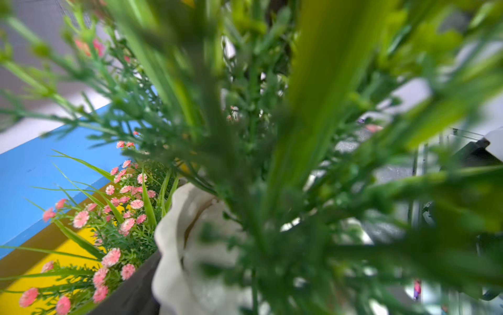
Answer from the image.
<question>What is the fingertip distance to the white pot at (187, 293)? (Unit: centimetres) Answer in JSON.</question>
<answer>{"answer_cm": 3.8}</answer>
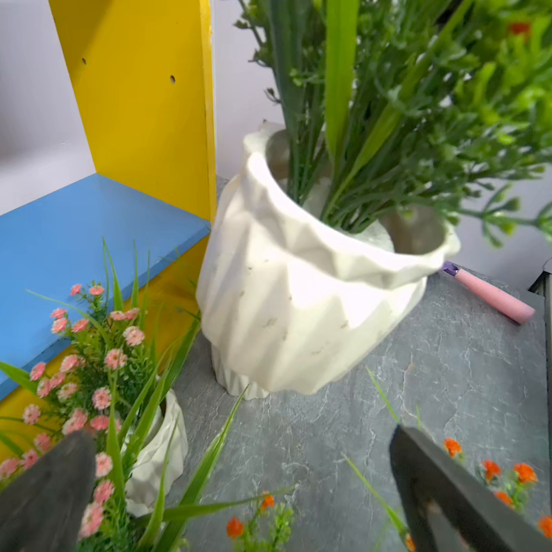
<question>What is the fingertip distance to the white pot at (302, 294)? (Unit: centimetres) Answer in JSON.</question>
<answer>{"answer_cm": 4.9}</answer>
